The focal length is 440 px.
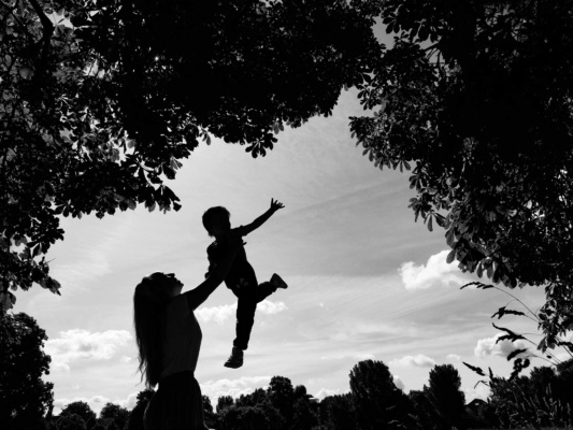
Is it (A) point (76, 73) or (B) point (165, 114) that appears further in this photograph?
(A) point (76, 73)

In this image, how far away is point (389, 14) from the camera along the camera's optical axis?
699 cm

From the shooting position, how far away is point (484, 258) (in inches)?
353

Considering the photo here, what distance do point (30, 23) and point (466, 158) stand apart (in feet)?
30.9

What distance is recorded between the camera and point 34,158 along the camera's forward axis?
8.69 metres

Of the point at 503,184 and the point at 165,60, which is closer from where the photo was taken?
the point at 165,60

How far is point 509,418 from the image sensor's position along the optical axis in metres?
2.73

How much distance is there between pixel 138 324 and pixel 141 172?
4.82 meters

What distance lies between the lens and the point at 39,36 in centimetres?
973

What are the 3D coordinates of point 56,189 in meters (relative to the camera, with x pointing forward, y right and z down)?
(9.02, -4.70, -0.52)

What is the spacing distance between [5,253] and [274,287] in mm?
5924

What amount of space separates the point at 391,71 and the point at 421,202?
9.49ft

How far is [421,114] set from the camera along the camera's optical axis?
30.0 feet

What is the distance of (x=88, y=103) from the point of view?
8504 mm

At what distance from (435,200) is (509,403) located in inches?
332

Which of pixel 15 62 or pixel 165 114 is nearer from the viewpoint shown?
pixel 165 114

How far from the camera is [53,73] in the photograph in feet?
30.0

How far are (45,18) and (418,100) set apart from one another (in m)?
7.49

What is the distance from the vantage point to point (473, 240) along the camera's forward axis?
8965 millimetres

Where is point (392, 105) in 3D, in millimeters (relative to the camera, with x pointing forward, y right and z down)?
(9635, 2320, -2378)

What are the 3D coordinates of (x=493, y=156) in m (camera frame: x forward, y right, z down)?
(8.86, 4.16, -1.17)
